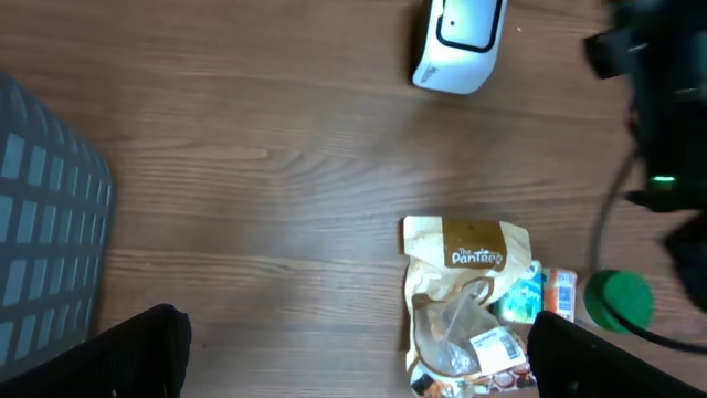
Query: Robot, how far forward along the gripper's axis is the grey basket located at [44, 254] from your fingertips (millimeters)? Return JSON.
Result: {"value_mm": 132}
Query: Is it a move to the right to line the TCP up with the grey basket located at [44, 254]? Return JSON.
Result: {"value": false}
